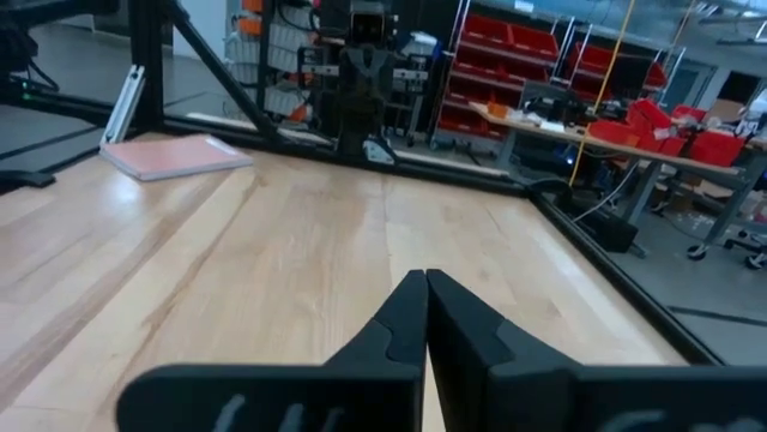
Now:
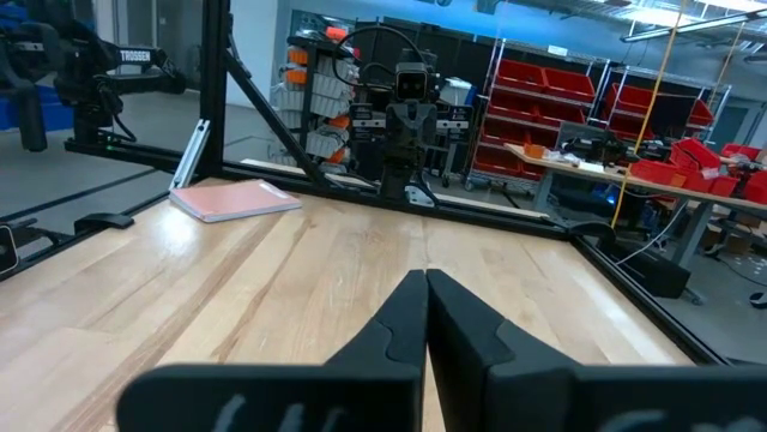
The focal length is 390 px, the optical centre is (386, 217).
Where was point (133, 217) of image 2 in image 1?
[54, 175]
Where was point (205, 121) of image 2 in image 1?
[139, 68]
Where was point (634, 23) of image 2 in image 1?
out of view
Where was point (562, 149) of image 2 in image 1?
[525, 108]
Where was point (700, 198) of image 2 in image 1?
[651, 158]
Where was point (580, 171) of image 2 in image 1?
[542, 130]
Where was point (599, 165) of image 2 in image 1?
[560, 124]
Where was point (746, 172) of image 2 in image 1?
[692, 133]
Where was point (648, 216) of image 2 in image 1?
[603, 176]
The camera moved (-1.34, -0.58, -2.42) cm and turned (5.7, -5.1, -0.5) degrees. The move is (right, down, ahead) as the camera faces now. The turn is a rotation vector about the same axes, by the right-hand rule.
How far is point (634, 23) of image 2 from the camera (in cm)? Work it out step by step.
In image 1: out of view, so can't triangulate
Depth ≈ 416.2 cm
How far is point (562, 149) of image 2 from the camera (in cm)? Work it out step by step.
In image 1: (525, 108)
Lens distortion: small
With the camera's turn undone = (525, 108) rotated by (-5.7, 5.1, 0.5) degrees = (563, 147)
Parallax in y = 147 - 149 = -2 px, too small to triangulate
Depth ≈ 259.2 cm
